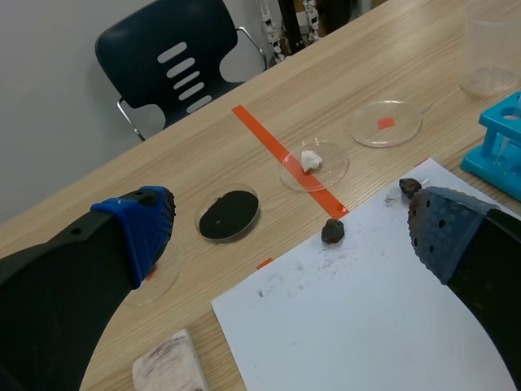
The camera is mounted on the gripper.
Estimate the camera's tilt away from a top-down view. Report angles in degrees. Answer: 45°
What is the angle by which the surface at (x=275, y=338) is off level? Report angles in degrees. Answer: 1°
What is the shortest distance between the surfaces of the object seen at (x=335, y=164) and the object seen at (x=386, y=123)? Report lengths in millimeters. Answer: 24 mm
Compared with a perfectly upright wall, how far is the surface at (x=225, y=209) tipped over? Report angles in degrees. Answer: 88°
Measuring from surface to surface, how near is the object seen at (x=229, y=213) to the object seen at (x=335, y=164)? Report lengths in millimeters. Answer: 39 mm
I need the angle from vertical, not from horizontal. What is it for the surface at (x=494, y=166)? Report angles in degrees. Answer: 74°
